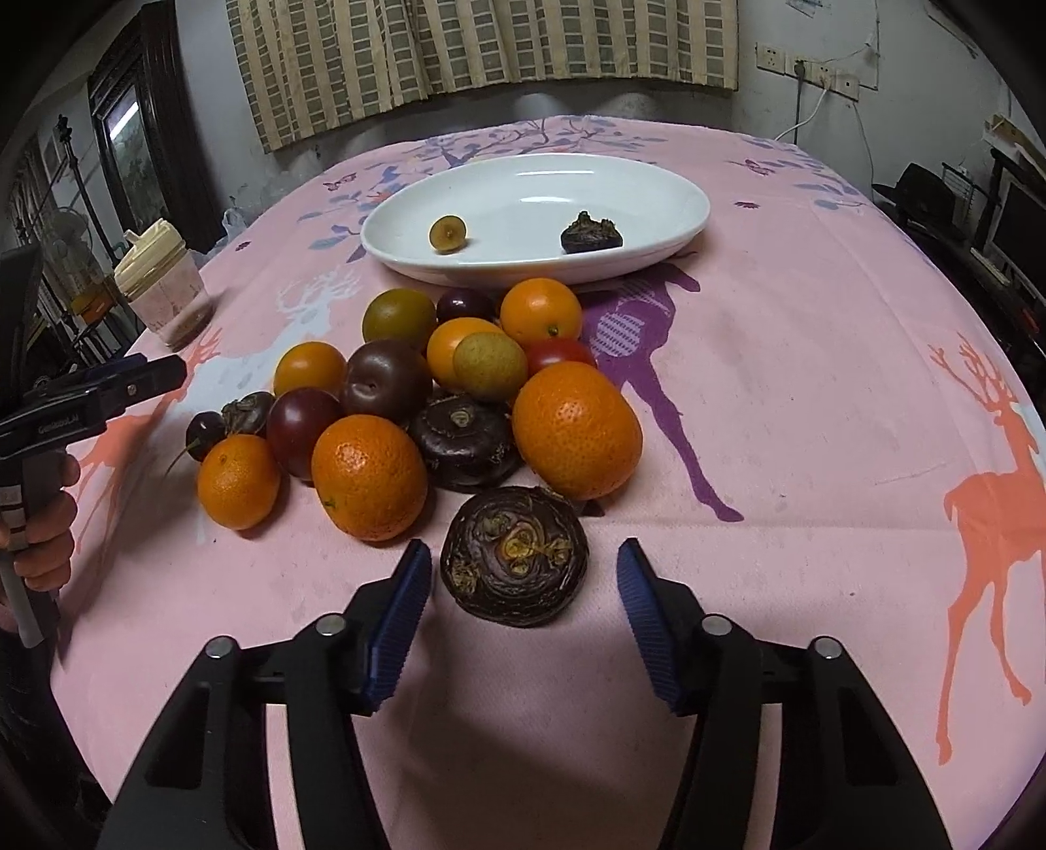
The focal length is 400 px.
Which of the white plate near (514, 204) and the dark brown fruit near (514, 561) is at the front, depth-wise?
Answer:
The dark brown fruit
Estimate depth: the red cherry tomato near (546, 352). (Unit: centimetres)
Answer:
About 15.3 centimetres
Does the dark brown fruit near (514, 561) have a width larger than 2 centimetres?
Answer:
Yes
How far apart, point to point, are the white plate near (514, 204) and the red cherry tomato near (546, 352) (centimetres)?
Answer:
About 23.0 centimetres
